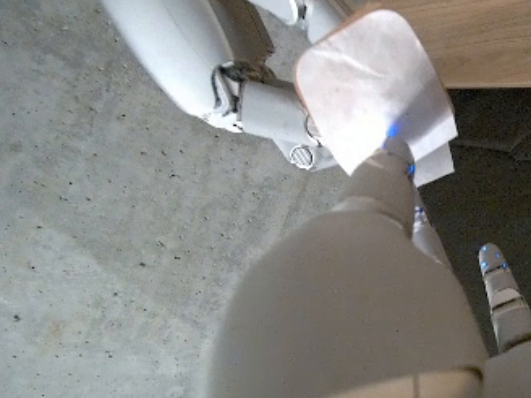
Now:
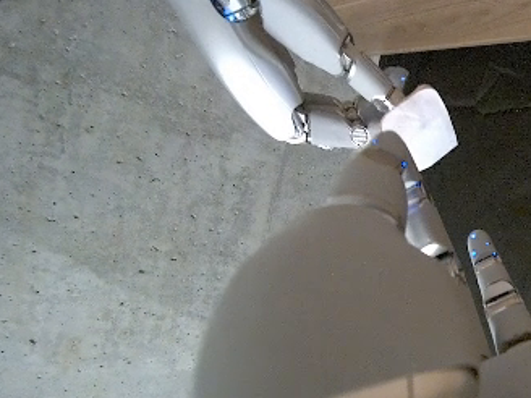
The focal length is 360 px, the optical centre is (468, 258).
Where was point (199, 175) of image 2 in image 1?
[220, 178]
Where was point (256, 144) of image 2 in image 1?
[281, 157]
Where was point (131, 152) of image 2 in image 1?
[157, 145]
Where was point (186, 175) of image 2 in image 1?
[207, 176]
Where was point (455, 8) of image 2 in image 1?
[497, 45]
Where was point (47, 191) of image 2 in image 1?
[66, 170]
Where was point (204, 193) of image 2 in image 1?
[222, 196]
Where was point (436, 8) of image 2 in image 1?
[477, 43]
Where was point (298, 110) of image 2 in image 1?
moved
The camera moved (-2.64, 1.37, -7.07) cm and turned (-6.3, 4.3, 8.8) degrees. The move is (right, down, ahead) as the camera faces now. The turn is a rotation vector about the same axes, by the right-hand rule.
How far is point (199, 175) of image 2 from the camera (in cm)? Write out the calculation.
Same point in image 1: (220, 178)
Lens distortion: small, but non-square pixels can throw off triangulation
Estimated depth ≈ 77.8 cm
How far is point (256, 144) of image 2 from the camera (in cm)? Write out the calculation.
Same point in image 1: (281, 157)
Lens distortion: small, but non-square pixels can throw off triangulation
Estimated depth ≈ 83.7 cm
